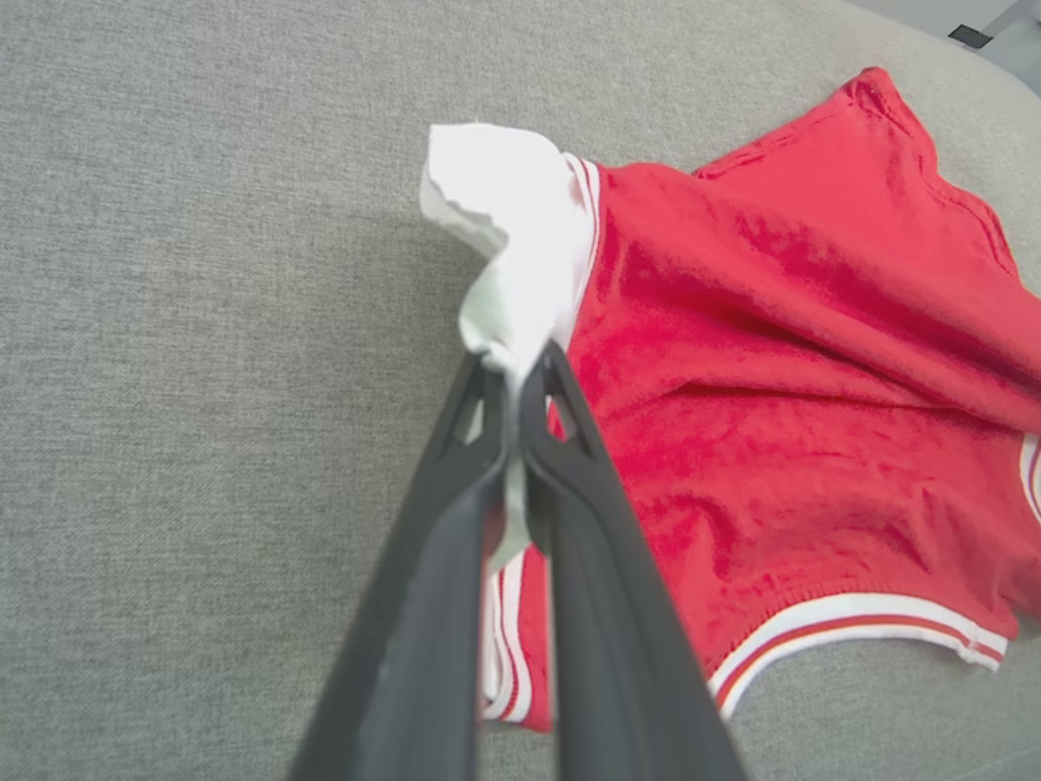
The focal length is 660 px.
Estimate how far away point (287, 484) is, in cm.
18.0
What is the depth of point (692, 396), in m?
0.24
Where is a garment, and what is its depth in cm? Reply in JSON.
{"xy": [893, 466], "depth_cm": 25.4}
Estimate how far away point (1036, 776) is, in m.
0.25
